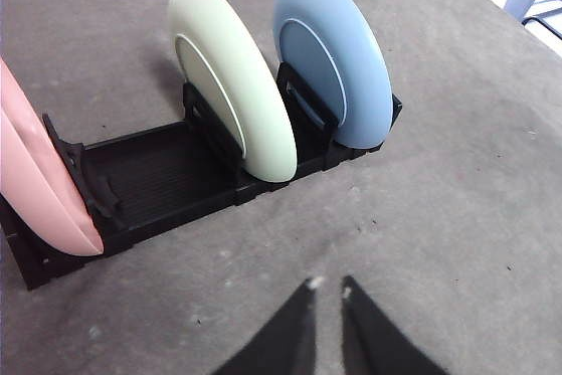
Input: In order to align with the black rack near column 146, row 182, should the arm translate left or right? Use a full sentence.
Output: The lateral correction needed for the black rack near column 146, row 182 is to the left.
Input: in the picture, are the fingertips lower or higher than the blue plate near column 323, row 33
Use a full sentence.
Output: The fingertips are lower in the picture.
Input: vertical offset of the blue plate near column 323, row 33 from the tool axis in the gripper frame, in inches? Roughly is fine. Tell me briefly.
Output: The gripper should go 2in up.
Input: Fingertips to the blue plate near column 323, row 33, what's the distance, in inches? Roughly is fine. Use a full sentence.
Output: Measured from the fingertips, the blue plate near column 323, row 33 is 13in away.
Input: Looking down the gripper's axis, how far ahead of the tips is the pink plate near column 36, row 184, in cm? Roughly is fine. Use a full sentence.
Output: In the gripper's forward direction, the gap from the tips to the pink plate near column 36, row 184 measures 14cm.
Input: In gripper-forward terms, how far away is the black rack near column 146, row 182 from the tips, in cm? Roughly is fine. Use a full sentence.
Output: The fingertips would come level with the black rack near column 146, row 182 after a forward move of 32cm.
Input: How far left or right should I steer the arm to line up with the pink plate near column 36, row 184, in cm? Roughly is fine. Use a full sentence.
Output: The lateral move that lines the hand up with the pink plate near column 36, row 184 is 17cm left.
